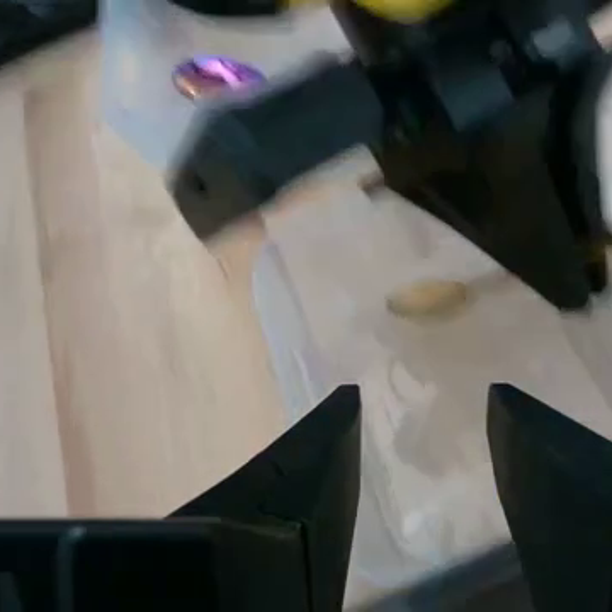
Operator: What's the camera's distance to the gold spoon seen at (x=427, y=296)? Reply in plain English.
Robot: The gold spoon seen at (x=427, y=296) lies at roughly 288 mm from the camera.
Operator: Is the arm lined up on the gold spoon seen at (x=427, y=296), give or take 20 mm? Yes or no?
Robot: No
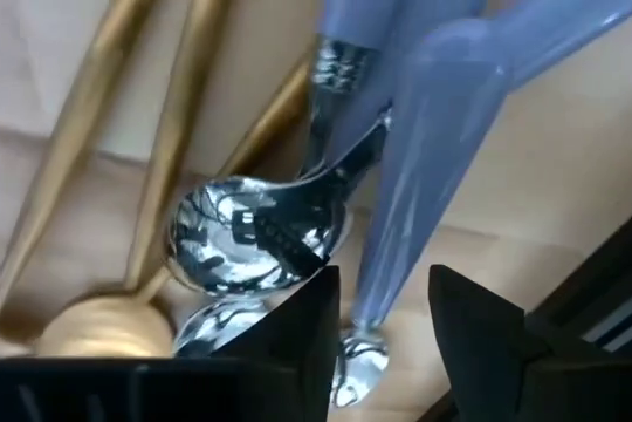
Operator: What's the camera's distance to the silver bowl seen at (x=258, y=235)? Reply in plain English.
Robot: The silver bowl seen at (x=258, y=235) lies at roughly 85 mm from the camera.
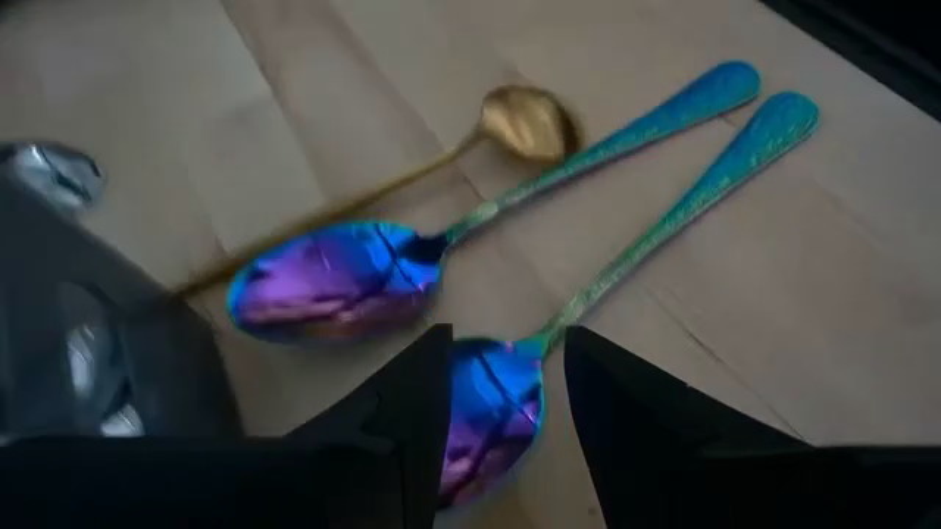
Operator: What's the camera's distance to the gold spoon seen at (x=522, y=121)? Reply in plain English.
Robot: The gold spoon seen at (x=522, y=121) lies at roughly 175 mm from the camera.
